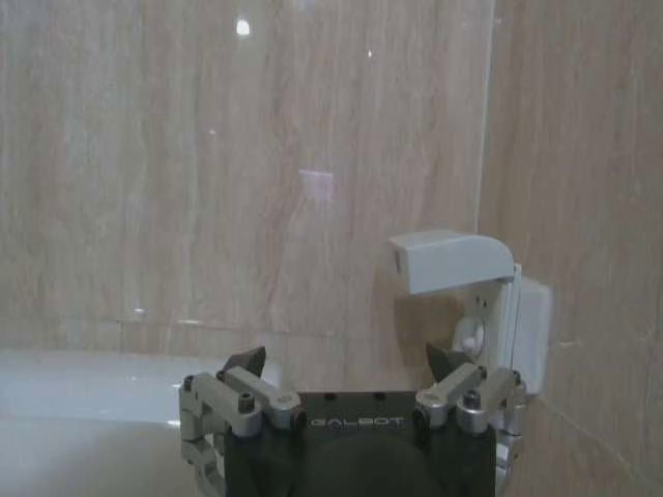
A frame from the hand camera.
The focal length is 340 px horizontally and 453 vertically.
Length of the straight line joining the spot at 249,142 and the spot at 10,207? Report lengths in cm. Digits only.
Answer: 30.5
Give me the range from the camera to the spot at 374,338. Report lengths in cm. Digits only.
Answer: 47.4
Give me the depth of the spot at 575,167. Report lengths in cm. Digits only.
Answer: 33.7
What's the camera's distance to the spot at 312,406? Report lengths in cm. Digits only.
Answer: 13.3
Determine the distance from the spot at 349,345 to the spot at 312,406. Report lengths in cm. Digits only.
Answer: 34.2
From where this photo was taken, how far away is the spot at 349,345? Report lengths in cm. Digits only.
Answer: 47.0
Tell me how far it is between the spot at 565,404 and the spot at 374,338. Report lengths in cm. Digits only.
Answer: 22.6
